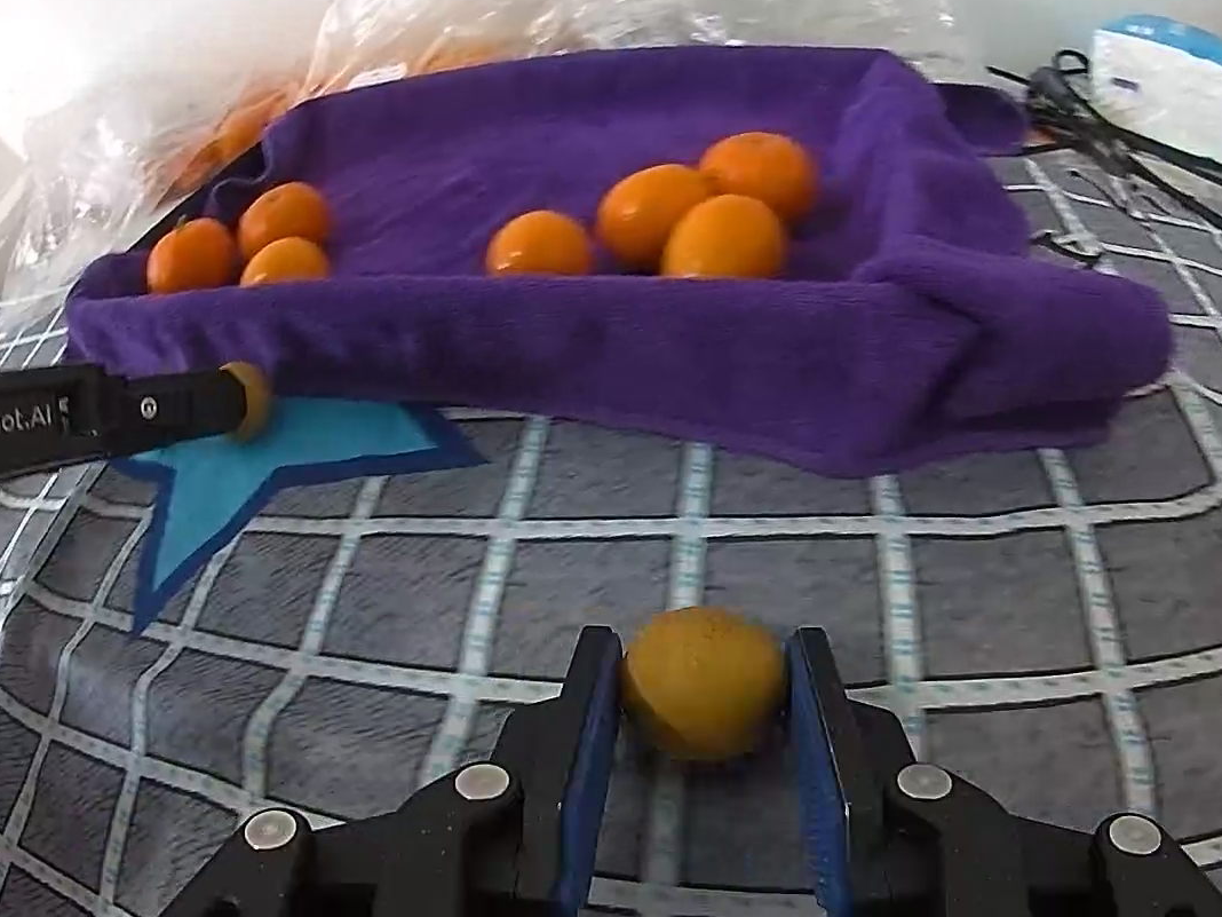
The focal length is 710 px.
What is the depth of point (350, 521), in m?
0.16
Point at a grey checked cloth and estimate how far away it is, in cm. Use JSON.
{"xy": [1136, 622], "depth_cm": 12.1}
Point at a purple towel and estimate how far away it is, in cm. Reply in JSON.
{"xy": [907, 338], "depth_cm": 14.1}
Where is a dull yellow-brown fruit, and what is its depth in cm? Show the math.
Pixel: (704, 673)
Opposite edges: (625, 678), (784, 690)
Apparent size = sqrt((784 - 625)**2 + (690 - 678)**2) = 159 px
Real size ~ 2.5 cm
Distance from the camera = focal length * real size / apparent size = 710 * 2.5 / 159 = 11.2 cm
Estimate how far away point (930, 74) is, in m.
0.33
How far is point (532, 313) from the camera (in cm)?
16.2
